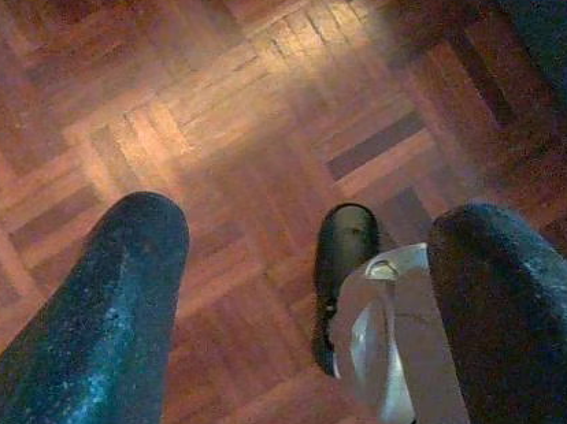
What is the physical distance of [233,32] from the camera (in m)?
0.66

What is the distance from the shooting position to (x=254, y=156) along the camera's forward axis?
0.66 meters

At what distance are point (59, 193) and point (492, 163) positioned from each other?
51.4 cm

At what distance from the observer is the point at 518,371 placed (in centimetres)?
7.2

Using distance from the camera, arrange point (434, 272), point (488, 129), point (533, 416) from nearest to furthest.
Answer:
point (533, 416) → point (434, 272) → point (488, 129)

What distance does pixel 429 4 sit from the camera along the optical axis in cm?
64.5

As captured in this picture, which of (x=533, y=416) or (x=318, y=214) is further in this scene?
(x=318, y=214)

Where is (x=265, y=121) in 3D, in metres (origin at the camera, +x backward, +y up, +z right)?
(-0.658, 0.109, -0.023)

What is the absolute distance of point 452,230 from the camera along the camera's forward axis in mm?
98

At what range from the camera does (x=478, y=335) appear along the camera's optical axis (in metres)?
0.09

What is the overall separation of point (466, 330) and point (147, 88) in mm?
620

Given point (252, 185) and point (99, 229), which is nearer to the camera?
point (99, 229)

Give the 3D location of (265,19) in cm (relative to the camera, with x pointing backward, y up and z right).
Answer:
(-65.3, 22.9, -2.3)

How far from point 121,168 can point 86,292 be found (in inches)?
24.40

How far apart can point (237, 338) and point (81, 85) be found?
1.175 feet

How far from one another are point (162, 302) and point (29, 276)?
65.9 cm

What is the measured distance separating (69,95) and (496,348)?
0.67 meters

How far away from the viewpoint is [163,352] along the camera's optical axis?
0.08 meters

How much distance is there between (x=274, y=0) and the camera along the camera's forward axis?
65.1cm

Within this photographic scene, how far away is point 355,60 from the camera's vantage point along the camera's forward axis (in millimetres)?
653

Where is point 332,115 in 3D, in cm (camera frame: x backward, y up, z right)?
(-65.4, 11.4, 5.6)

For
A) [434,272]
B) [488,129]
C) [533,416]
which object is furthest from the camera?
[488,129]

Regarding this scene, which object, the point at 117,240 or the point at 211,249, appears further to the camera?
the point at 211,249
